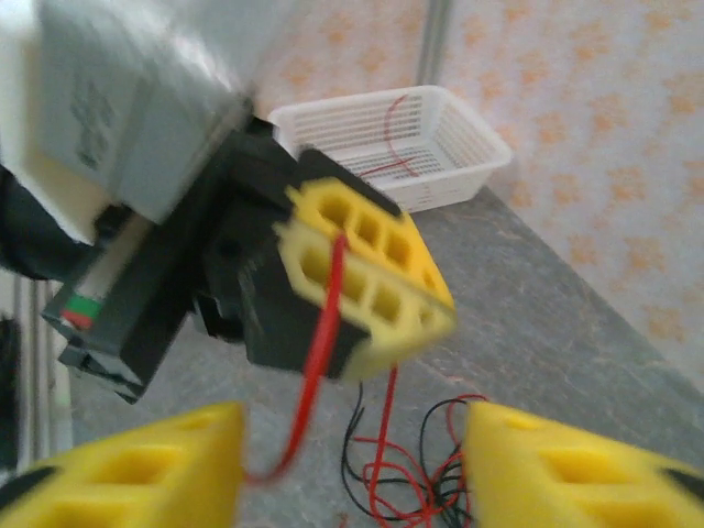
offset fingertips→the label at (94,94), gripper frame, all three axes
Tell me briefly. You'd move 41mm left, 67mm up and 2mm forward.
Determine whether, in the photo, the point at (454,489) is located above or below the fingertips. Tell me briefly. The point at (454,489) appears below the fingertips in the photo.
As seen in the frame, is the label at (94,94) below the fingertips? No.
